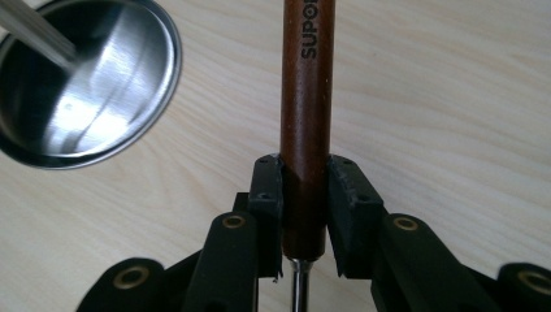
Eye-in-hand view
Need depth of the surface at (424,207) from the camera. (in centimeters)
16.0

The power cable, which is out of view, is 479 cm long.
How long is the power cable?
479 cm

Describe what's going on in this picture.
A black two-jaw gripper is holding a utensil by its brown handle above a light tabletop. At the upper left there is a round, shiny metal container with a rod-like item reaching into it.

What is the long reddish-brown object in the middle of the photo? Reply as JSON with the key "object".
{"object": "handle"}

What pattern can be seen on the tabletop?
The tabletop has a pale wood-grain pattern of fine lines.

